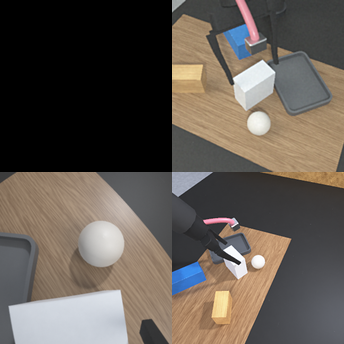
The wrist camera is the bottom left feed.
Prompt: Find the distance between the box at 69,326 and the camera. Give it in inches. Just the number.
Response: 4.5

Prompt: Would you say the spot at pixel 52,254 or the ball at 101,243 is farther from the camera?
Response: spot at pixel 52,254

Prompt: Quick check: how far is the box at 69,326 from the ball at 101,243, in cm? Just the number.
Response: 8.8

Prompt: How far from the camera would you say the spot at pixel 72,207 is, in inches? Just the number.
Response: 9.2

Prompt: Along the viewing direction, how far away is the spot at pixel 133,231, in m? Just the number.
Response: 0.228

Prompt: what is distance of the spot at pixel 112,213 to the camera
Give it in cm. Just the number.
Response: 23.3

